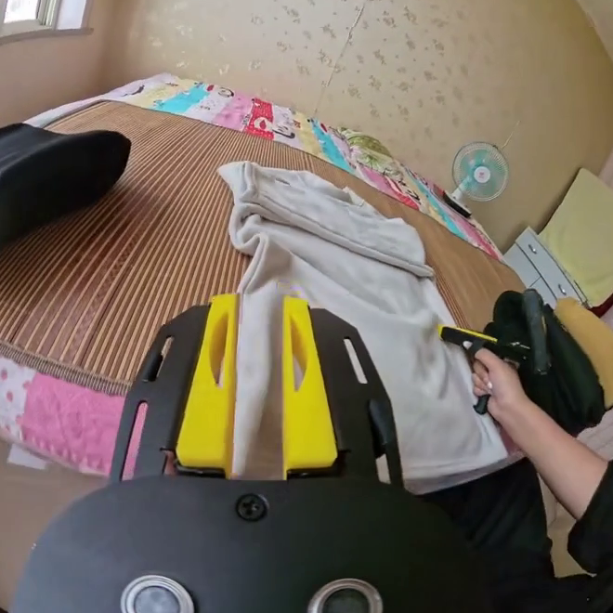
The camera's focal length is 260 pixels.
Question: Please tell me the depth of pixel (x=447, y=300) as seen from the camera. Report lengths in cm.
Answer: approximately 70.6 centimetres

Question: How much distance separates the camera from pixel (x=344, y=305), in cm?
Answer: approximately 43.7 centimetres

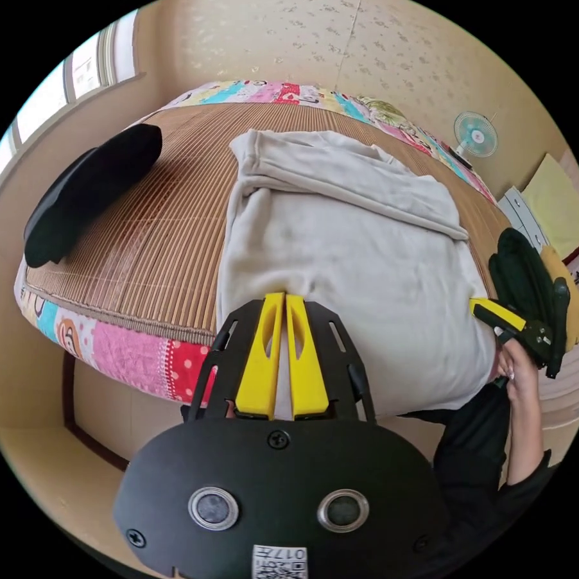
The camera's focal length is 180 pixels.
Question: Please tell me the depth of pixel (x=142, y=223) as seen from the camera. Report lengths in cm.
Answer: approximately 24.2 centimetres

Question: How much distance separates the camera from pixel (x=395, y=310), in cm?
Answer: approximately 22.8 centimetres

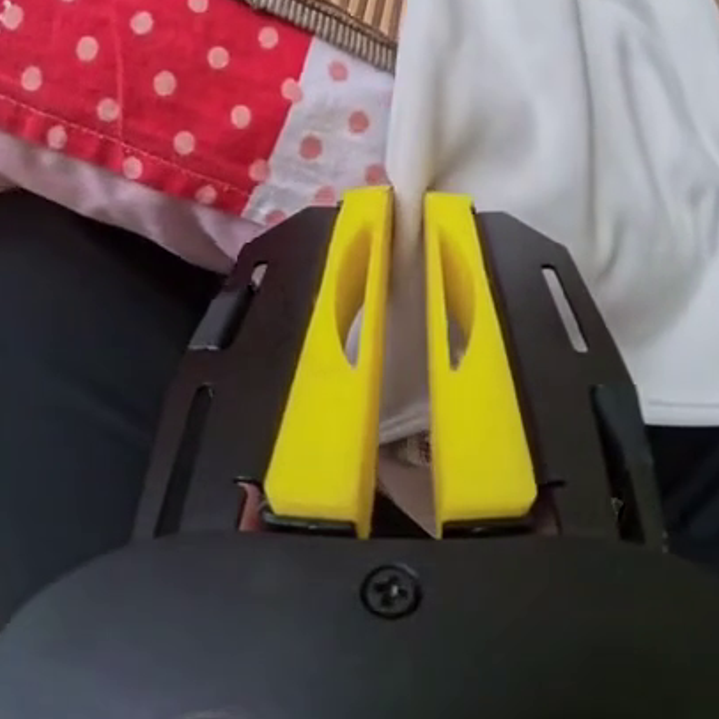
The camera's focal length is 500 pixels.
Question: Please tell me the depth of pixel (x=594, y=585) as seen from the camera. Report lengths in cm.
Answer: approximately 5.5 centimetres

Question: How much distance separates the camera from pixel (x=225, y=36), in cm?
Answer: approximately 17.4 centimetres

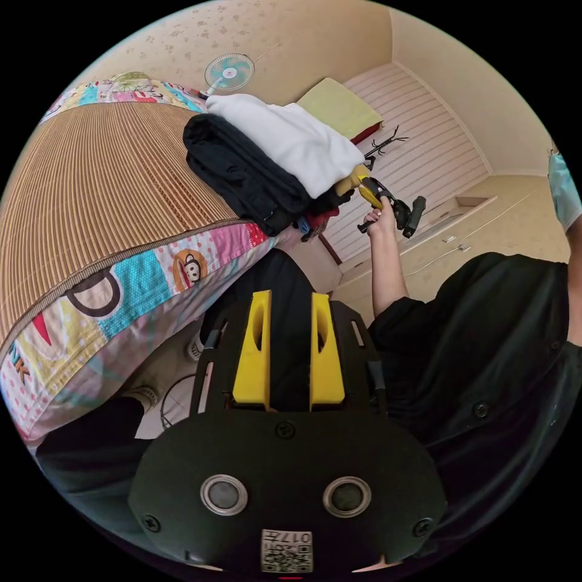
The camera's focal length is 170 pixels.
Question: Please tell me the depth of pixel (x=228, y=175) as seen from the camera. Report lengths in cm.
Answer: approximately 30.5 centimetres

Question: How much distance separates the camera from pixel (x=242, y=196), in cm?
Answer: approximately 35.0 centimetres

